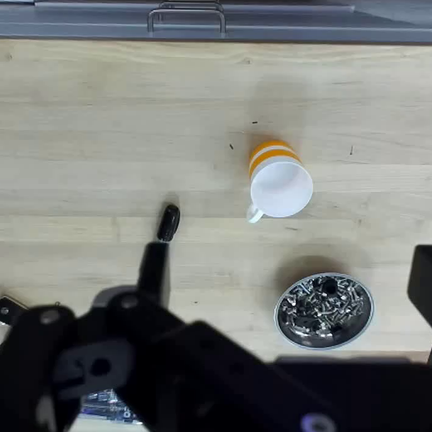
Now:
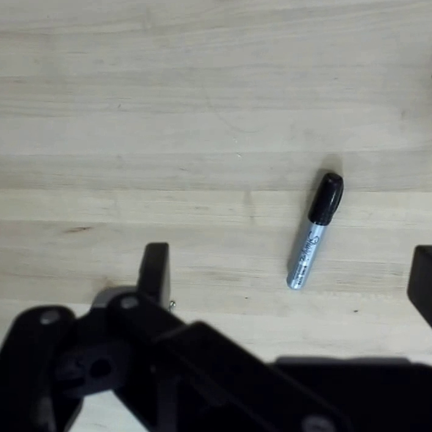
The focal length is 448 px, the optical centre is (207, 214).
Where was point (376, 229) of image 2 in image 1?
[204, 243]
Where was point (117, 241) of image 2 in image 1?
[11, 255]
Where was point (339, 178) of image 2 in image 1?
[176, 208]
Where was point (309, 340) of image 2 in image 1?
hidden
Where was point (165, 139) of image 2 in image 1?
[51, 179]
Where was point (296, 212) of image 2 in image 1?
[148, 232]
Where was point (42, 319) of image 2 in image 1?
on the gripper
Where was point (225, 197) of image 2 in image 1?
[98, 221]
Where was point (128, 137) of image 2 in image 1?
[21, 176]
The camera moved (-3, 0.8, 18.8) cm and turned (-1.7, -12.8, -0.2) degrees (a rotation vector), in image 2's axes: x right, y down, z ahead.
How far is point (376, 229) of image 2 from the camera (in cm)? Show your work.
Match in image 1: (204, 243)
Lens distortion: small
Corrected for the turn = (204, 243) rotated by (1.7, 12.8, 0.2) degrees = (305, 230)
Parallax in x = 305 − 376 = -71 px
Pixels from centre = 305 − 207 = 98 px
Depth = (focal length × move right − pixels from centre × move ahead) ÷ parallax = (448 × (-3) − 98 × 18.8) ÷ (-71) = (-1344 − 1842.4) ÷ (-71) = -3186.4 ÷ (-71) = 44.9 cm
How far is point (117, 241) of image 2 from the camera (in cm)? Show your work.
Match in image 1: (11, 255)
Lens distortion: small
Corrected for the turn = (11, 255) rotated by (1.7, 12.8, 0.2) degrees = (121, 239)
Parallax in x = 121 − 117 = 4 px, too small to triangulate
Estimated depth ≈ 53.0 cm
